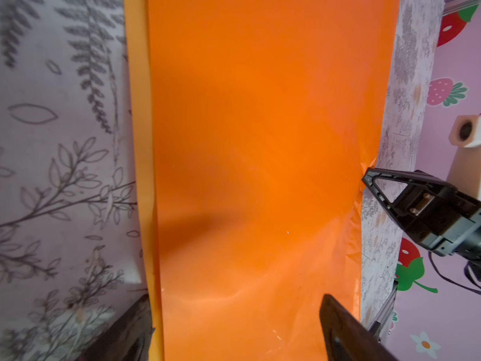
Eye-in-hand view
Q1. In this image, how far are the gripper's fingertips from the orange wrapping sheet at column 271, row 74? In millimeters, please. Number only.
A1. 119

